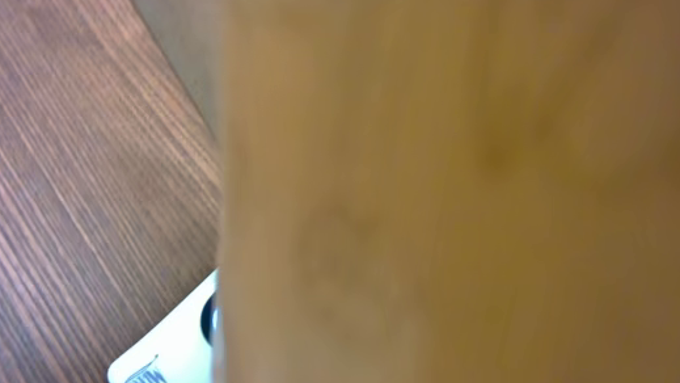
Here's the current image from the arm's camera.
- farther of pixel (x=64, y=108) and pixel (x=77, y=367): Pixel (x=64, y=108)
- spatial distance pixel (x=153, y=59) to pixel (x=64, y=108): 9 centimetres
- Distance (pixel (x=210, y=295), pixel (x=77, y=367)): 8 centimetres
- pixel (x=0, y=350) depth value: 21 centimetres
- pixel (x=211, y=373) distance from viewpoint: 21 centimetres
